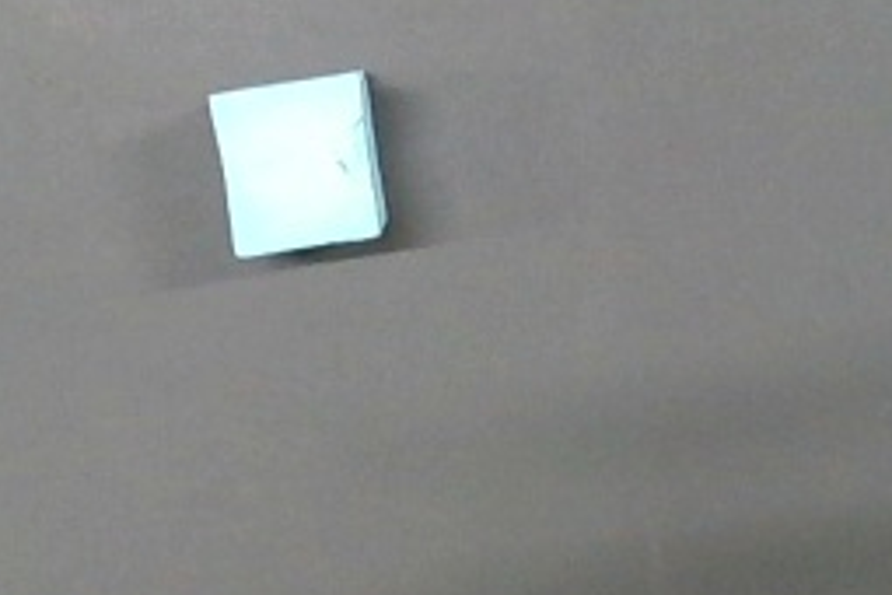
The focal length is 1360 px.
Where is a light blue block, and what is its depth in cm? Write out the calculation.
Position in the image: (299, 155)
Edges: (287, 85), (312, 248)
Size in the image = sqrt((312 - 287)**2 + (248 - 85)**2) = 165 px
Real size ~ 6.1 cm
Depth = focal length * real size / size in the image = 1360 * 6.1 / 165 = 50.3 cm
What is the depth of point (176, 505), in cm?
59.7
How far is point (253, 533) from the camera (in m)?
0.600
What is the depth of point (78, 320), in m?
0.578
